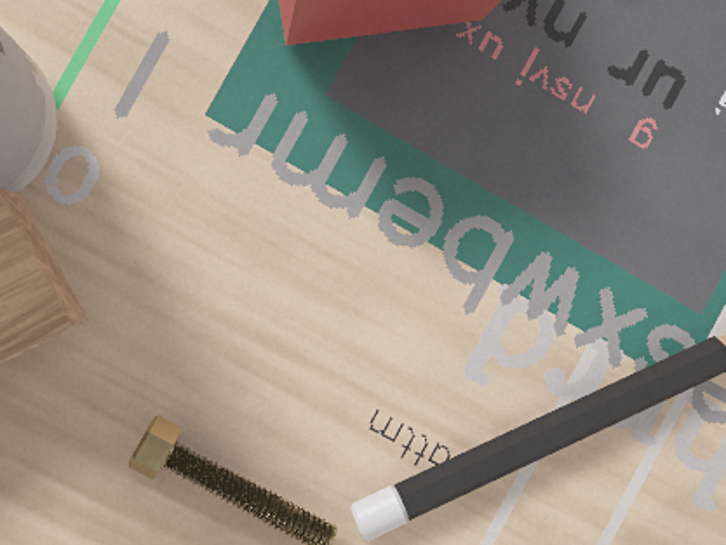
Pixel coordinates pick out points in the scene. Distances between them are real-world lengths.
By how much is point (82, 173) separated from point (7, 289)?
40mm

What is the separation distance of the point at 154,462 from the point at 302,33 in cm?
10.7

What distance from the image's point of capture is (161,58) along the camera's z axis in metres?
0.257

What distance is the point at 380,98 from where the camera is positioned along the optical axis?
26.3cm

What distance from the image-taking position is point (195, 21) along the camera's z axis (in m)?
0.258

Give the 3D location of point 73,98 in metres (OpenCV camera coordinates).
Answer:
(-0.070, -0.042, 0.255)

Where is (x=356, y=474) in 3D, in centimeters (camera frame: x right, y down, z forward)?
(-0.2, 5.1, 26.4)

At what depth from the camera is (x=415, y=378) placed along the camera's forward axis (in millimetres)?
265

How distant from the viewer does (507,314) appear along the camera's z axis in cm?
26.8

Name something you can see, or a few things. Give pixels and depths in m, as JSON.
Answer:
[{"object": "pencil", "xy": [554, 430], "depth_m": 0.260}, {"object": "bolt", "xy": [227, 484], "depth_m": 0.251}]

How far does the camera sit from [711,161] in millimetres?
274

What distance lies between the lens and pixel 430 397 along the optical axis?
26.6cm

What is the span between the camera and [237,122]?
0.259m
